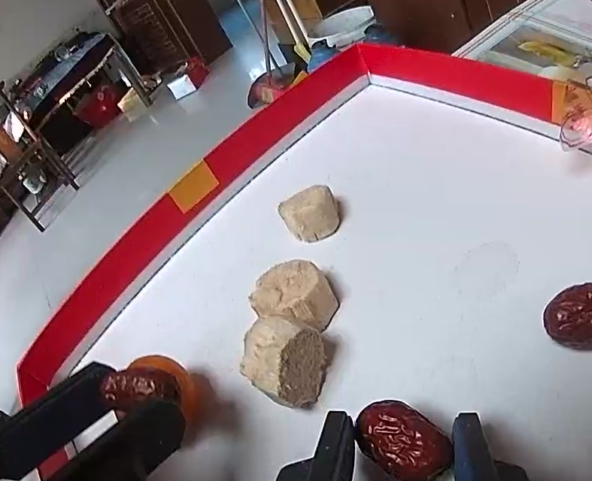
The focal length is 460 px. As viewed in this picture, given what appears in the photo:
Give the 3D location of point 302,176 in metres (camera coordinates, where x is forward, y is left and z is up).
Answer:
(0.232, -0.003, 0.032)

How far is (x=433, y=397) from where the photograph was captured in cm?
12.9

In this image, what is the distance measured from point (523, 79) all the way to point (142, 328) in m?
0.209

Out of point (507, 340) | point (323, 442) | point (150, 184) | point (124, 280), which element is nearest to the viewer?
point (323, 442)

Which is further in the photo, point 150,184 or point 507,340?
point 150,184

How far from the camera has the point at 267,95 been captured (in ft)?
7.179

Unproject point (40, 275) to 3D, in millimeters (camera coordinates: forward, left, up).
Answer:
(2365, 1476, -141)

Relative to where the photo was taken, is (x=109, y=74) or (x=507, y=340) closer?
(x=507, y=340)

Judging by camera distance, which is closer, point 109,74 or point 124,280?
point 124,280

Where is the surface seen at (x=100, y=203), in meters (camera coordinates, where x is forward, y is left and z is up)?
(2.527, 1.145, 0.241)

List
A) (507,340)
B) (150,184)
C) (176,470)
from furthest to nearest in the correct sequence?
1. (150,184)
2. (176,470)
3. (507,340)

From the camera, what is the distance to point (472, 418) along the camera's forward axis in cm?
10.2

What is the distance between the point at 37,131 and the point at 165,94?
103.3 centimetres

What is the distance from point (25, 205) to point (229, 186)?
359.2cm

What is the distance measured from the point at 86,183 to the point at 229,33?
1.688 metres

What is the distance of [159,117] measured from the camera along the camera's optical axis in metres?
3.050

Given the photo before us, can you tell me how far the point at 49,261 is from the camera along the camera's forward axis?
2421 millimetres

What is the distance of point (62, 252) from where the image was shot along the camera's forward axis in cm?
237.9

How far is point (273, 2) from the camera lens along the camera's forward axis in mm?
1924

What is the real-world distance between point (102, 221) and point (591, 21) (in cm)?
241.3

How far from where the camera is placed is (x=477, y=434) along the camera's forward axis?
0.095 m

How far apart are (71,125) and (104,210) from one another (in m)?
1.657

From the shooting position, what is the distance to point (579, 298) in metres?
0.114
